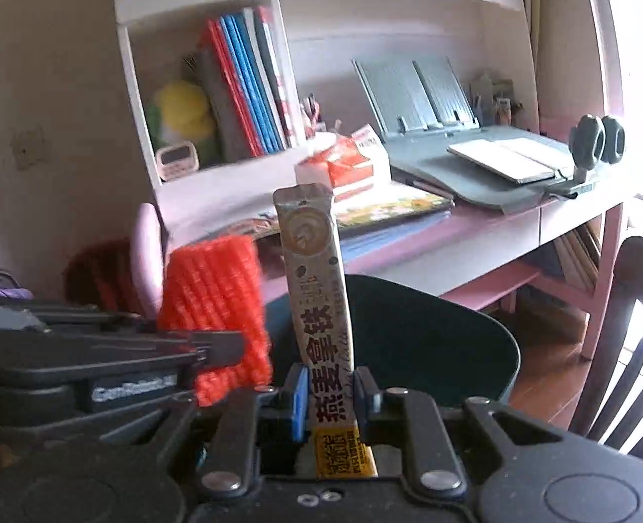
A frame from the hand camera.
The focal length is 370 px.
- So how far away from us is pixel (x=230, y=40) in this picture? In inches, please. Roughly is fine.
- ~22 inches
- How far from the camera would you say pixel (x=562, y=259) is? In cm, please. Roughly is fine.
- ~106 centimeters
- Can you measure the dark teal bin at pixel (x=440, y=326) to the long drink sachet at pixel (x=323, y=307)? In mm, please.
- ~208 millimeters
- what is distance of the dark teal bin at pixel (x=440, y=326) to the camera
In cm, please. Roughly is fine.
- ~31 centimeters
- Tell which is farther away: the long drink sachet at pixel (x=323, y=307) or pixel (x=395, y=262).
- pixel (x=395, y=262)
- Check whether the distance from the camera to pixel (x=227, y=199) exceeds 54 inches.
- no
